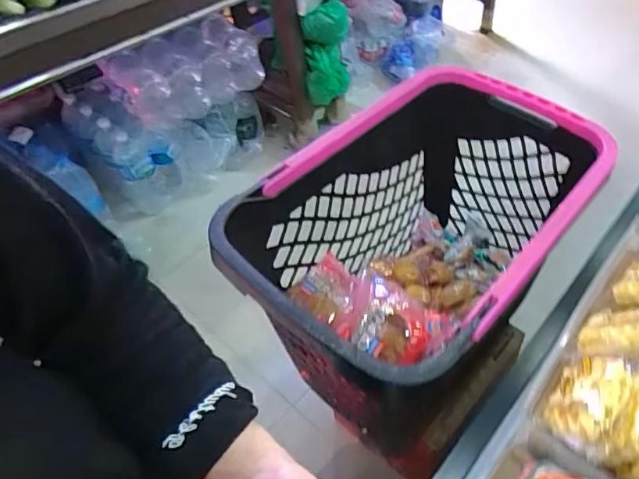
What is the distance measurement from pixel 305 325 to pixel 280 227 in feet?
0.826

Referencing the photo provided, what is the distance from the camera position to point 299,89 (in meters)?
1.847

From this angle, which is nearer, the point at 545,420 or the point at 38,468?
the point at 38,468

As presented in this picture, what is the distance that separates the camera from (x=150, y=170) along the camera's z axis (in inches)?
71.12

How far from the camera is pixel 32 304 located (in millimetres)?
276

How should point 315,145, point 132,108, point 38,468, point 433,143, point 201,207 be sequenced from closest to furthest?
point 38,468
point 315,145
point 433,143
point 132,108
point 201,207

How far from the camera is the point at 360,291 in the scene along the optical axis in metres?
0.822

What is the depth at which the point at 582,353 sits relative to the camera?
1.523 feet

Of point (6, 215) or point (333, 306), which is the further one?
point (333, 306)

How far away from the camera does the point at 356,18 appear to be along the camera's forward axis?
2597mm

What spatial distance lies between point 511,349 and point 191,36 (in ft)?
4.629

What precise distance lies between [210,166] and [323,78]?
1.701 feet

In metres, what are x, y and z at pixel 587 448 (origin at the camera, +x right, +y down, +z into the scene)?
(0.220, 0.172, 0.386)

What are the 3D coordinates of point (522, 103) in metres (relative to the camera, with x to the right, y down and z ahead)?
(0.357, -0.240, 0.816)

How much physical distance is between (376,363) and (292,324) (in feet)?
0.358

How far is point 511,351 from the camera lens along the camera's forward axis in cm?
102.2

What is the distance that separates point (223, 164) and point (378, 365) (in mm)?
1490

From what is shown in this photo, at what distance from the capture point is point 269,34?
2.353 metres

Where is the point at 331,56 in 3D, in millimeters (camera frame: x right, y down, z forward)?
(53, -682, 1844)

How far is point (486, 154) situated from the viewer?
3.135 feet

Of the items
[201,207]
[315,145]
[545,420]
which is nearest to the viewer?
[545,420]

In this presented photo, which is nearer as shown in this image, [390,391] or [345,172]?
[345,172]

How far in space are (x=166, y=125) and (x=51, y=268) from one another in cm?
143.9
